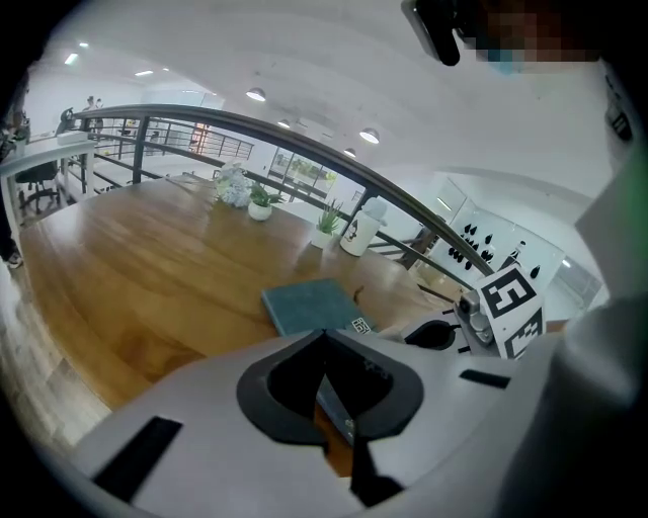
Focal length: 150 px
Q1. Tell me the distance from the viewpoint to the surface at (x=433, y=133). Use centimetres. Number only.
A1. 224.4

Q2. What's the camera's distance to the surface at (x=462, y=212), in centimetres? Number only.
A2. 314.2

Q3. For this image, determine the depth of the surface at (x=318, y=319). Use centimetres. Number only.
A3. 19.8

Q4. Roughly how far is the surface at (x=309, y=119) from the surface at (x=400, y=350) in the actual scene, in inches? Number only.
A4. 233.7

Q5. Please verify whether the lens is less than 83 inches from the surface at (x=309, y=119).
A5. No.

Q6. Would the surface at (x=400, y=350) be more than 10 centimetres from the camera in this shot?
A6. No.

